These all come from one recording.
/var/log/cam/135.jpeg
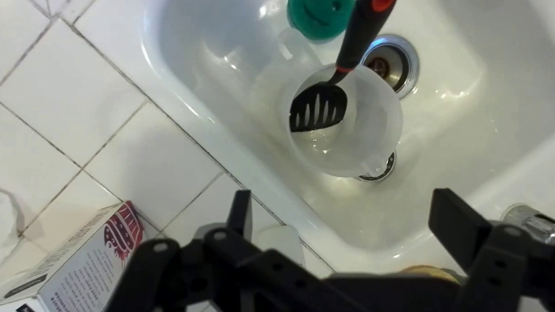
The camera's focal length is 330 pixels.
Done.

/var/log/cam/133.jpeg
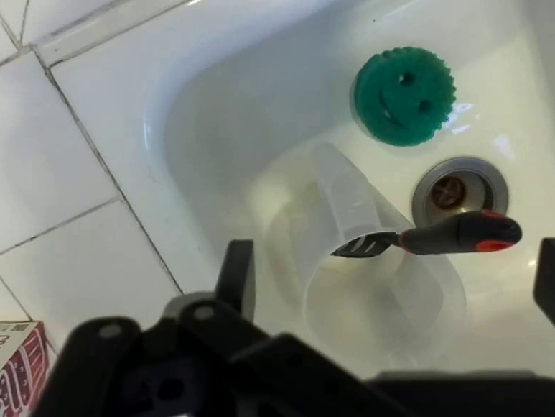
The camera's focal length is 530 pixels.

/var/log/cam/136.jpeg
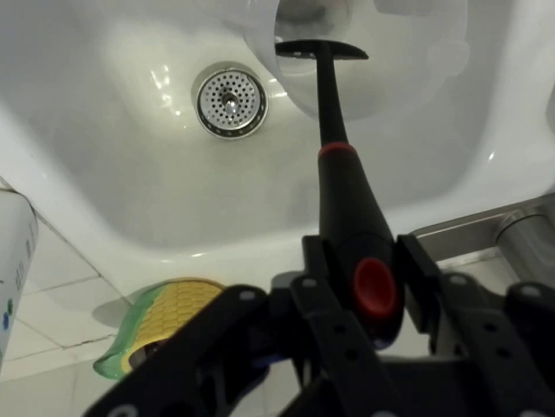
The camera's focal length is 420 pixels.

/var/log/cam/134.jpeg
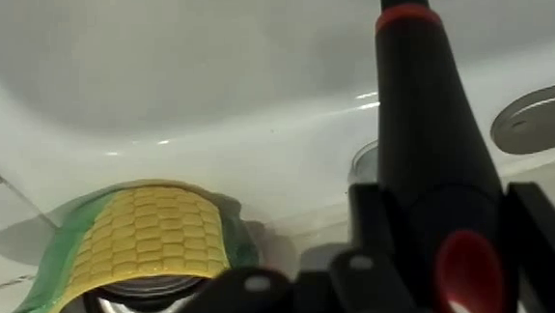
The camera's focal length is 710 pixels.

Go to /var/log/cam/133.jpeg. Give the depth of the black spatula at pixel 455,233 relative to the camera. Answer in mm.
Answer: 291 millimeters.
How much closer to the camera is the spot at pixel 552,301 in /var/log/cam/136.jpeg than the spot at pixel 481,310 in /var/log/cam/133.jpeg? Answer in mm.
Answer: 500 millimeters.
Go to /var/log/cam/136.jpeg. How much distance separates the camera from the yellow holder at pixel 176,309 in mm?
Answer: 396 millimeters.
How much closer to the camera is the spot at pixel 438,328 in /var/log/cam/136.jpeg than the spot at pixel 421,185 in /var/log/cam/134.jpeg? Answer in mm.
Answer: 31 millimeters.
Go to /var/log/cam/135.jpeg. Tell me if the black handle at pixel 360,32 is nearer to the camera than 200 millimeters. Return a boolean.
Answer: False
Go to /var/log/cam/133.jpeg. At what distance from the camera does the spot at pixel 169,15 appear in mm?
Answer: 336 millimeters.
